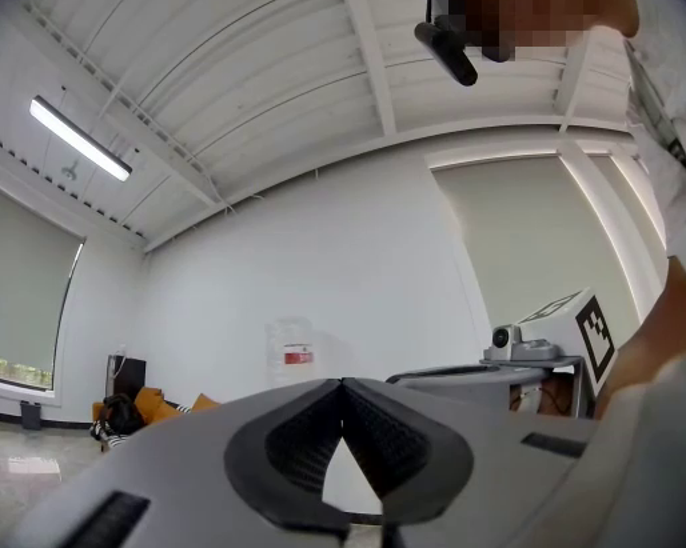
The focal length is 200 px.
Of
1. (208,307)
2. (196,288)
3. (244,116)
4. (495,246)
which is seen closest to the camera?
(495,246)

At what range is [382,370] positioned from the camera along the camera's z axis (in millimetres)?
1080

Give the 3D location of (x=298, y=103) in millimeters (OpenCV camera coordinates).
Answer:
(-364, -1418, 1355)

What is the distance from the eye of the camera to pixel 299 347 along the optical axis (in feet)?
3.396

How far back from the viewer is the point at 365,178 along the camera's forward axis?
1.685m

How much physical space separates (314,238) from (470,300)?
3.940ft

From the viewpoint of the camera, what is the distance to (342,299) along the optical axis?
132.4 centimetres

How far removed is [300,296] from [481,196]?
1.666 metres

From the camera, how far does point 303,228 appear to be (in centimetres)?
167.8

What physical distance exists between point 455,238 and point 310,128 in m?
1.534

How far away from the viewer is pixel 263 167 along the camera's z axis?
189.2 centimetres

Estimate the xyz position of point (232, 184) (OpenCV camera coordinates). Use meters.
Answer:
(-1.255, -1.030, 2.026)

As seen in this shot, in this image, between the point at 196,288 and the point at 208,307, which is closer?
the point at 208,307

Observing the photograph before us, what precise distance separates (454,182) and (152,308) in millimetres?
3847

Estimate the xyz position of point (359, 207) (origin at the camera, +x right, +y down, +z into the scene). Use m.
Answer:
(0.135, -0.538, 1.573)

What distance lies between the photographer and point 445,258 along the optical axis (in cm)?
121.3

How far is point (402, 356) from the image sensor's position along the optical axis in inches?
42.34

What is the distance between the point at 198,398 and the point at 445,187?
2766 mm

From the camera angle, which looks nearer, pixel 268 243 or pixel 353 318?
pixel 353 318

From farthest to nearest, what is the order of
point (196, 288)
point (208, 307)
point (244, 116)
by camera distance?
point (196, 288) > point (208, 307) > point (244, 116)

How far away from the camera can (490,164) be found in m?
1.519

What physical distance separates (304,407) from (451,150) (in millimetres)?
2113

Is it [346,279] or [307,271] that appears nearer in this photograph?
[346,279]
